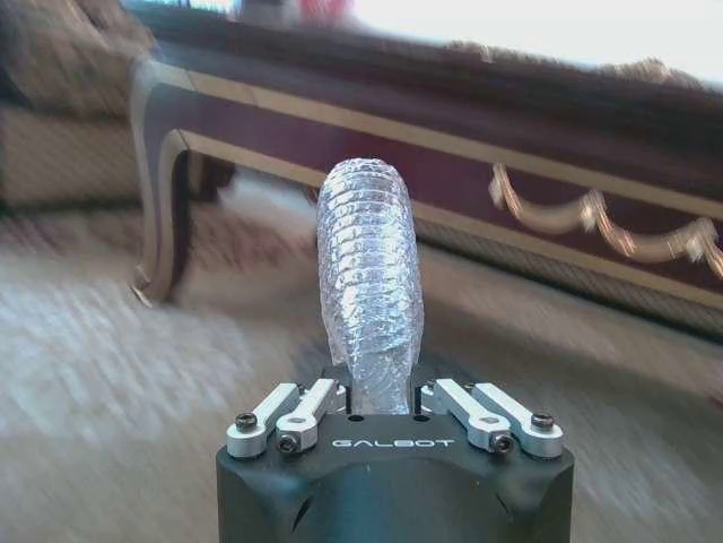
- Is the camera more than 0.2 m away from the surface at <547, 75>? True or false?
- true
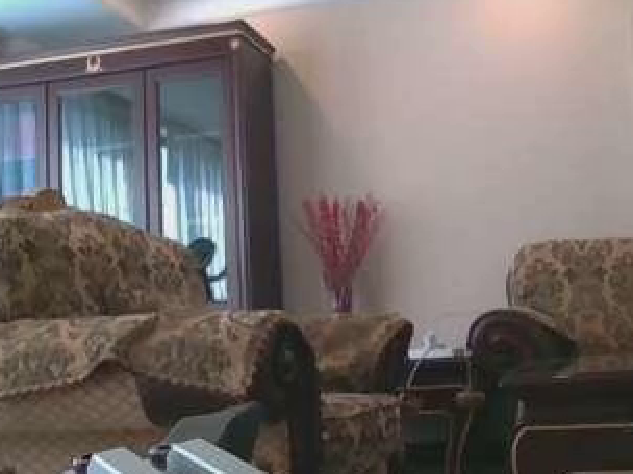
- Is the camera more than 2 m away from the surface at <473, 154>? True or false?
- true
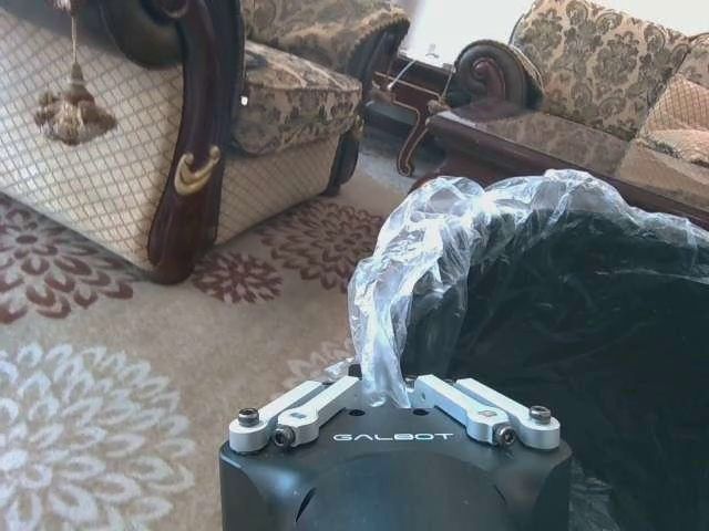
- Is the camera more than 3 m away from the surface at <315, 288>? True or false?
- false
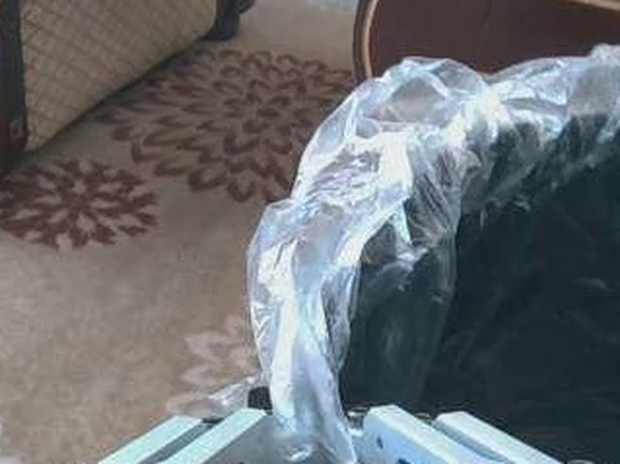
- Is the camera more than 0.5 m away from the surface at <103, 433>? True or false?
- true
